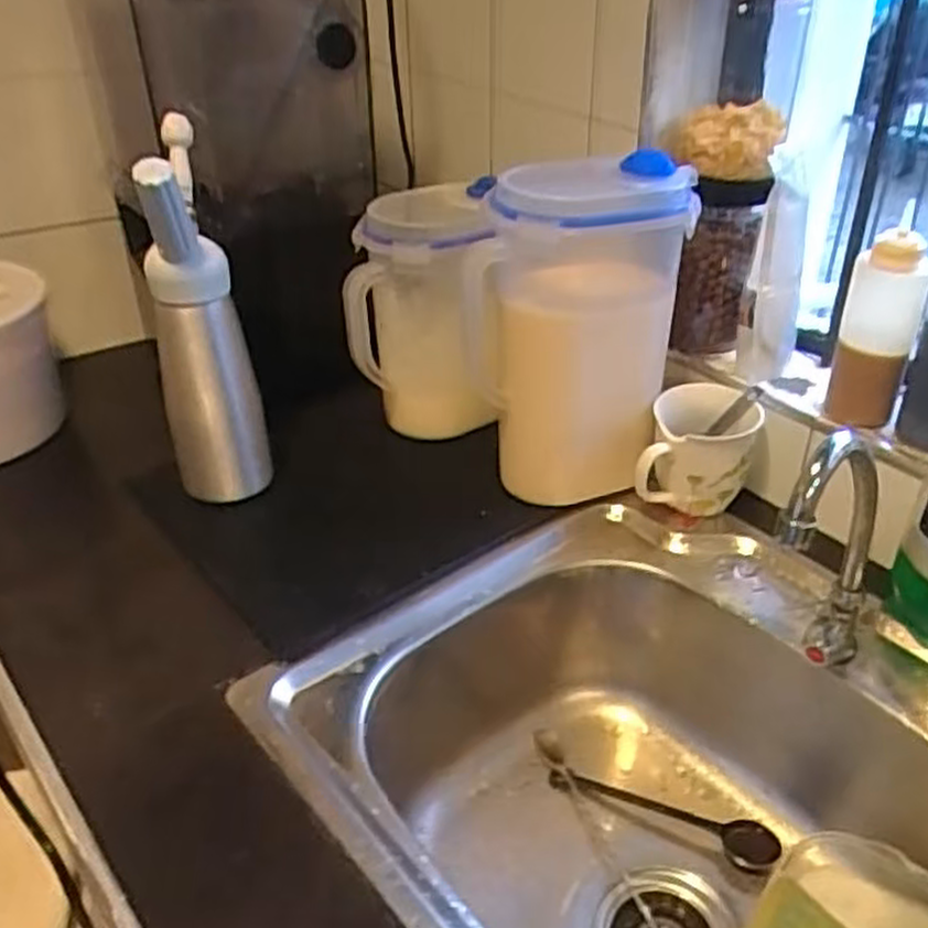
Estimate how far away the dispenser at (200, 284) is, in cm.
71.9
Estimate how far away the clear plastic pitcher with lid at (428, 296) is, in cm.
83.4
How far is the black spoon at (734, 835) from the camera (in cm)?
73.4
